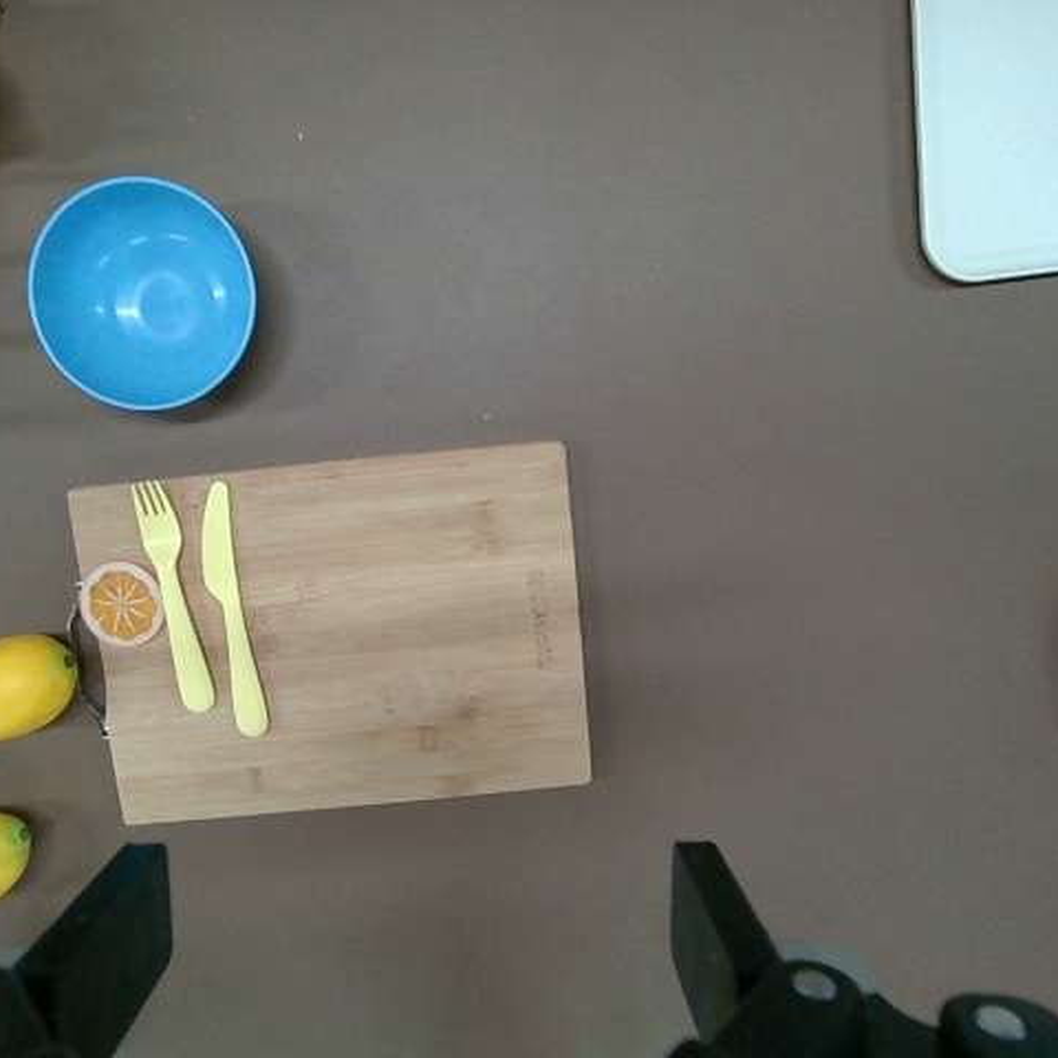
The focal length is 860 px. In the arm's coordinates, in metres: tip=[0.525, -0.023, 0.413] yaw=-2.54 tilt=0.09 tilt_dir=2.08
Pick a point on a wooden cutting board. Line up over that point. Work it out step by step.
Wooden cutting board: pixel (408, 583)
Spot straight below the gripper: (465, 521)
Offset right in the image ≈ -0.039 m
Offset up in the image ≈ -0.041 m
Image right, in the arm's axes = (cos(yaw), sin(yaw)) = (cos(-2.54), sin(-2.54)) = (-0.824, -0.566)
Image up, in the arm's axes = (-sin(yaw), cos(yaw)) = (0.566, -0.824)
Move = offset right × image right + offset up × image up = -0.039 × (-0.824, -0.566) + (-0.041) × (0.566, -0.824) = (0.009, 0.056) m
Goal = tip + move = (0.525, -0.023) + (0.009, 0.056) = (0.534, 0.033) m
Length of the move = √(0.009² + 0.056²) = 0.057 m
Lined up before the move (within 0.02 m)? 0.057 ≥ 0.02, so no
